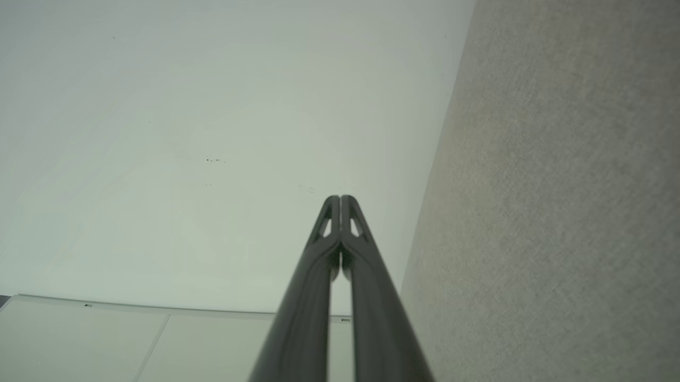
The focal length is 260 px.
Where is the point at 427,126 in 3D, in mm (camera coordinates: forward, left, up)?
(589, -202, 140)

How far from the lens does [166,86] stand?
1.780ft

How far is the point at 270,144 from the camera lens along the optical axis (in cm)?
62.0

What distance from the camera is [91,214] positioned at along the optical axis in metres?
0.733

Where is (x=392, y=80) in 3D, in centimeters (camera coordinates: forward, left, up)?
(53.7, -11.2, 22.1)

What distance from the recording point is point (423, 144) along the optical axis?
61.5cm

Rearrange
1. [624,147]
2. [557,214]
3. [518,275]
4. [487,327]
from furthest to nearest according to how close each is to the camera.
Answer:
[487,327] → [518,275] → [557,214] → [624,147]

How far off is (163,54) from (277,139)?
0.914ft

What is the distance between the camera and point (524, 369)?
0.188 meters

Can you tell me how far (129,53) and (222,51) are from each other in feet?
0.619

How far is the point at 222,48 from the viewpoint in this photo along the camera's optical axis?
1.665ft

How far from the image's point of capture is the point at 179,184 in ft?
2.186

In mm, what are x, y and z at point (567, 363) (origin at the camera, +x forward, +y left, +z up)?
(153, -143, -111)

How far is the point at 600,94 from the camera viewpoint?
0.134 m

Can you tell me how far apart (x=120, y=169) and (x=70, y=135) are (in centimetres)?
12.7

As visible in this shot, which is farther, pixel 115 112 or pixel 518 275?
pixel 115 112

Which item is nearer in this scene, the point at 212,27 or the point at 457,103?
the point at 457,103

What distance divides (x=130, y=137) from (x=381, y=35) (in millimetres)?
614

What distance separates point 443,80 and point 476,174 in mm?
342

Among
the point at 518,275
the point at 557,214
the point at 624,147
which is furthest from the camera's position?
the point at 518,275

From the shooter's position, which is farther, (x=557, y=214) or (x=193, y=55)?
(x=193, y=55)

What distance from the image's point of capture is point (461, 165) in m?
0.302

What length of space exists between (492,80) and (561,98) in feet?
0.306
